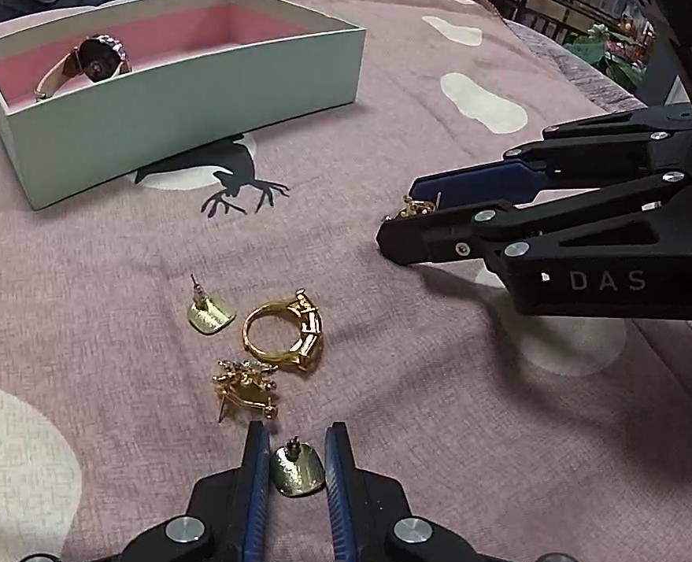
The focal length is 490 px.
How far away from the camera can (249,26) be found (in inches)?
12.79

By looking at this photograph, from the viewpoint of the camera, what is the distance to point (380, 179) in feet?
0.726

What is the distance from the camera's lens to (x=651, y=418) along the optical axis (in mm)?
136

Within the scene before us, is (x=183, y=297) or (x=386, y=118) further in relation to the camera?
(x=386, y=118)

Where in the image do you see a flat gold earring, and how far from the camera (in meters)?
(295, 472), 0.110 meters

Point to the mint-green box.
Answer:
[169, 111]

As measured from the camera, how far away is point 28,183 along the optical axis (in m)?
0.168

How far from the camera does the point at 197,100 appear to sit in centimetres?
20.9

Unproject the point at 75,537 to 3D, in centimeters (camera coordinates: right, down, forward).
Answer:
(-5.6, 5.4, 8.0)

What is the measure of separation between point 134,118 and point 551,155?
0.572 ft

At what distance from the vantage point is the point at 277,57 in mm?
225

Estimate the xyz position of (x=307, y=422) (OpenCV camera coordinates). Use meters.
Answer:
(-0.010, 0.038, 0.125)

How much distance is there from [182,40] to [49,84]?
0.117 meters

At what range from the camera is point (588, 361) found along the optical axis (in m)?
0.151

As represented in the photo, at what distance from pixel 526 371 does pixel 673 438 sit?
0.062 m

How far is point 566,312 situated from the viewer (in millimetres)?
116

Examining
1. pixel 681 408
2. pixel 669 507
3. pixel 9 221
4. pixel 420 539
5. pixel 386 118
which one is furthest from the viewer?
pixel 386 118

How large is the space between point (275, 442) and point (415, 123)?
0.215m

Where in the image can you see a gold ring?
[283,330]

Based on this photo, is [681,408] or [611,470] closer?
[611,470]
